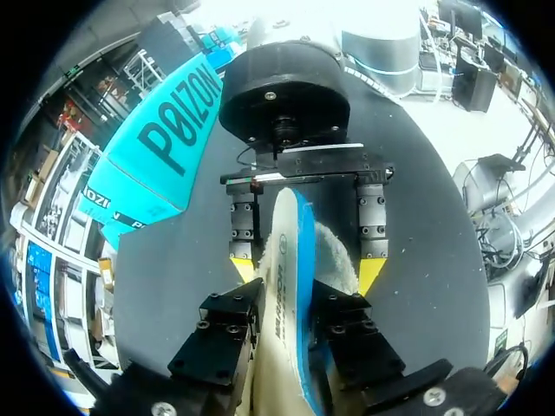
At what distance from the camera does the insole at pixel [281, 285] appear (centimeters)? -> 10.5 centimeters.
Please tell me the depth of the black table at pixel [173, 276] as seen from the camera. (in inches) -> 8.4 inches.
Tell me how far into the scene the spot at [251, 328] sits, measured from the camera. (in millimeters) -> 77 millimeters.
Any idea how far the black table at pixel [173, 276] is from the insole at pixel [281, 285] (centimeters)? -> 19.7 centimeters.
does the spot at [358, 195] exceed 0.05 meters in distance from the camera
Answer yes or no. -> Yes.
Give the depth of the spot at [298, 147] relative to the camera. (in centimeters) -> 12.0 centimeters.
